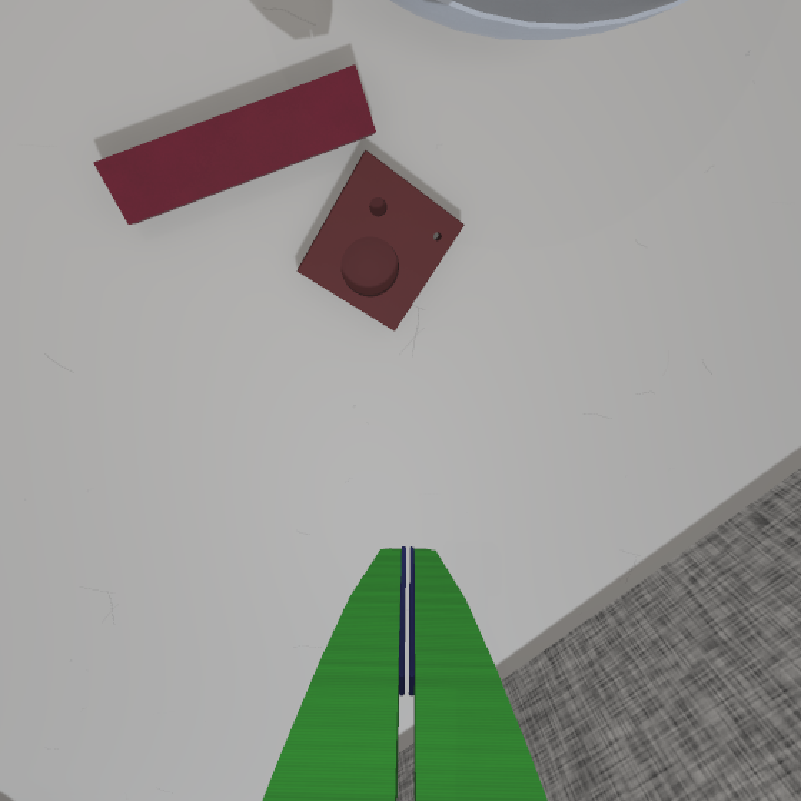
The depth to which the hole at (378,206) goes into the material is 5 mm.
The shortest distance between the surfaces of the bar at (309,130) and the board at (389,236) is 5 mm.
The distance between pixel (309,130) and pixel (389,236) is 63 mm.
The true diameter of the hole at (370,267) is 32 mm.
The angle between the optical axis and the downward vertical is 26°.
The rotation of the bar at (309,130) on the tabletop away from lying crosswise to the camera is 19°.
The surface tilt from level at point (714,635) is 90°.
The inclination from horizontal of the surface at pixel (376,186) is 0°.
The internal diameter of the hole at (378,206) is 9 mm.
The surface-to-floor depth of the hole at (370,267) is 5 mm.
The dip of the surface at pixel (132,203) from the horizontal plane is 0°.
